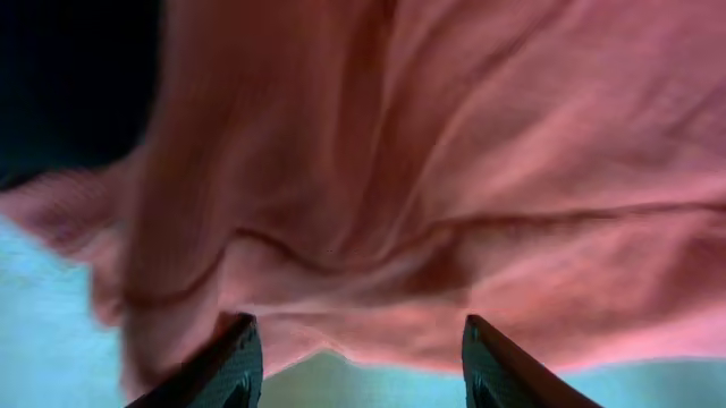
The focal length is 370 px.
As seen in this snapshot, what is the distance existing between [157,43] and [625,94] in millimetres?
97

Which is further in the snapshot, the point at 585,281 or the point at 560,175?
the point at 585,281

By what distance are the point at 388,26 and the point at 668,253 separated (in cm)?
11.1

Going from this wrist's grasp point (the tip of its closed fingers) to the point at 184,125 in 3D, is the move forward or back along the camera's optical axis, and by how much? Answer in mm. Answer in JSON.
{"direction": "back", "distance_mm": 19}

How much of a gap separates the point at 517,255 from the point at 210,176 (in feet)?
0.277

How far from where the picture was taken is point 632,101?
0.082 meters

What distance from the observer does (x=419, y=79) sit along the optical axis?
0.248ft

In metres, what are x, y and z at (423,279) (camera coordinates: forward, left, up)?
(0.109, -0.018, -0.022)

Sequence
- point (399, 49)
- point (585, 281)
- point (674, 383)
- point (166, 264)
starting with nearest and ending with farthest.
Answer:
point (399, 49) → point (166, 264) → point (585, 281) → point (674, 383)

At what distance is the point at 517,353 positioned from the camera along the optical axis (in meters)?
0.072

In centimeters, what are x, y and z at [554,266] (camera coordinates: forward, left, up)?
(11.1, -5.8, -1.9)

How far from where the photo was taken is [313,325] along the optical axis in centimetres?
11.9

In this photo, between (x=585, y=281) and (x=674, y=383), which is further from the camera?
(x=674, y=383)

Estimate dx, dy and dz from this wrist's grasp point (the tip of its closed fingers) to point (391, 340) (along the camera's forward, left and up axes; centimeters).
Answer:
(3.1, -1.1, -1.3)

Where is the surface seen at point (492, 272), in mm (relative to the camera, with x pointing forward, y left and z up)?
(109, -38, -20)

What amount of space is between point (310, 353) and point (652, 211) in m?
0.116

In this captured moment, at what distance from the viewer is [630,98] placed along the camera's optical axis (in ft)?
0.268

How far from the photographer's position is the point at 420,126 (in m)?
0.082

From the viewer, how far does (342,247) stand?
0.323 feet

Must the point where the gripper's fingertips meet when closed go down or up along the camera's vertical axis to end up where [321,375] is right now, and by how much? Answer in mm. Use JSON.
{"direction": "down", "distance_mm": 32}

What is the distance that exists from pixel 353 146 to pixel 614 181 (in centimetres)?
7.1

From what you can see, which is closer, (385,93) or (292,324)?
(385,93)

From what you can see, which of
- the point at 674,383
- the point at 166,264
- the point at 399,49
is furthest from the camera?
the point at 674,383

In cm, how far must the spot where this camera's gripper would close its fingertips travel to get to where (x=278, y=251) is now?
3.1

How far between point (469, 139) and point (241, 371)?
73 mm

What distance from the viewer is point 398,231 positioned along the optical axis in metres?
0.098

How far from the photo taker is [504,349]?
0.073 metres
